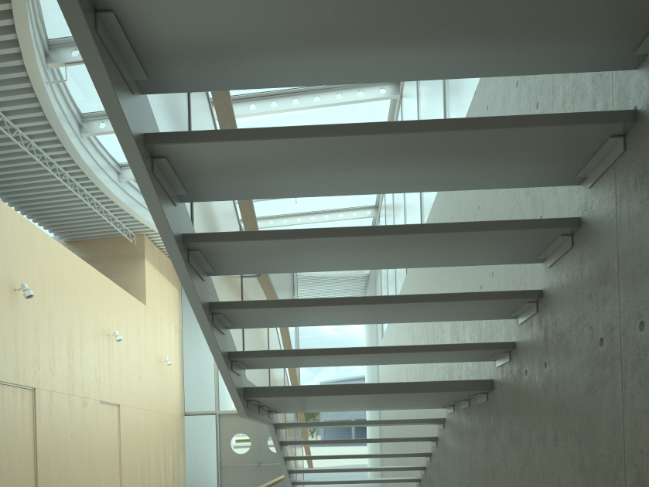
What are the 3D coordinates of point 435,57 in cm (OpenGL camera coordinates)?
(32, 51, -215)

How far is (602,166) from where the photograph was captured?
243cm

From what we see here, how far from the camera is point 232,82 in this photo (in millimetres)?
2226

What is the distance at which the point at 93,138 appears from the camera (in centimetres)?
1053

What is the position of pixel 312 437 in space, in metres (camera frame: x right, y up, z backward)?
(-0.27, -4.49, -15.18)

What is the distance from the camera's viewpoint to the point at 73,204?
11.7 meters

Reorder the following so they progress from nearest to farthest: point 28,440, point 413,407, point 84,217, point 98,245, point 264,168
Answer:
point 264,168
point 413,407
point 28,440
point 84,217
point 98,245

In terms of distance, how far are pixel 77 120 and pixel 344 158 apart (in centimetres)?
838

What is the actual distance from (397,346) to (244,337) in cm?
123

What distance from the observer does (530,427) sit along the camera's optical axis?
3104mm

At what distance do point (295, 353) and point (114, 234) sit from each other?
10838 mm

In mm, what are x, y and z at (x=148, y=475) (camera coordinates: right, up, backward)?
(-3426, -4329, -12011)

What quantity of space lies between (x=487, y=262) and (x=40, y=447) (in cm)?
685

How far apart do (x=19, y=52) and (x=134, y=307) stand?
221 inches

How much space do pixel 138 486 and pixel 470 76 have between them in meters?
11.0

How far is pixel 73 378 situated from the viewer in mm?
9136

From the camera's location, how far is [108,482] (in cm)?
1000

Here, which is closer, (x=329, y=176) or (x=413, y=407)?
(x=329, y=176)

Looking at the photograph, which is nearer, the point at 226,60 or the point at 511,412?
the point at 226,60

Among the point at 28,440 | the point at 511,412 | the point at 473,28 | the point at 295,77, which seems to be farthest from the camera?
the point at 28,440

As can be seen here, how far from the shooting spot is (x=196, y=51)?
207 centimetres

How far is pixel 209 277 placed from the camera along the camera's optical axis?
3127 millimetres

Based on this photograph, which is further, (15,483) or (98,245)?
(98,245)
